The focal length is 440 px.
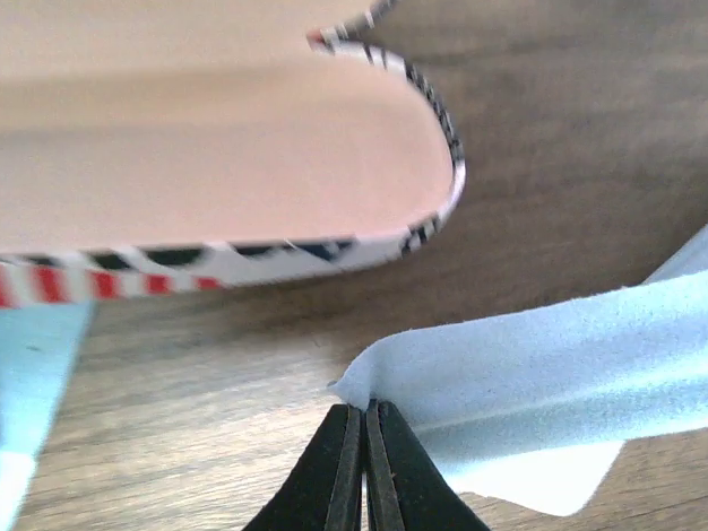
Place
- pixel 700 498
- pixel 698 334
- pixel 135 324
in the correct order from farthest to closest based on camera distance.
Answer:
pixel 700 498, pixel 135 324, pixel 698 334

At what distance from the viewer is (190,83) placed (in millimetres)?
102

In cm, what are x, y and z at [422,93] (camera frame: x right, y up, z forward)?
(1.5, 3.8, 9.9)

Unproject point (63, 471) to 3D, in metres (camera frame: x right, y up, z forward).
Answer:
(-0.082, -0.058, 0.124)

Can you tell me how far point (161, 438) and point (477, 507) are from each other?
4.12 inches

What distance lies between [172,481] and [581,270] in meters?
0.139

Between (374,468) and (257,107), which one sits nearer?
(374,468)

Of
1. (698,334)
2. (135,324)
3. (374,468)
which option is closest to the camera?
(374,468)

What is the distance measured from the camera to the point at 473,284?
0.132 metres

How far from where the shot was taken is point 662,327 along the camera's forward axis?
9.7cm

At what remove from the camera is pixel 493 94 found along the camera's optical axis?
0.122 metres

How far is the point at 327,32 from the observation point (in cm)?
10.4

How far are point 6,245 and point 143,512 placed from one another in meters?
0.099

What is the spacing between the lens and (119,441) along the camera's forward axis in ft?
0.410

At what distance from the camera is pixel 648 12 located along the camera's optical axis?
0.125 metres

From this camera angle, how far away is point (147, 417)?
12.5 centimetres

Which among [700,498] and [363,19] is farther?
[700,498]

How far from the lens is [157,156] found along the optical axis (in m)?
0.088

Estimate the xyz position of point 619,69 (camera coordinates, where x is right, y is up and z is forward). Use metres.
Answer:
(0.077, 0.057, 0.126)

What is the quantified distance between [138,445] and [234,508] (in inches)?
1.37

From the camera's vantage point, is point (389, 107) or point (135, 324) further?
point (135, 324)

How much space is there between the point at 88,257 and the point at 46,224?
1.2cm

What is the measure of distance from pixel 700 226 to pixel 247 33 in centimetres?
14.8
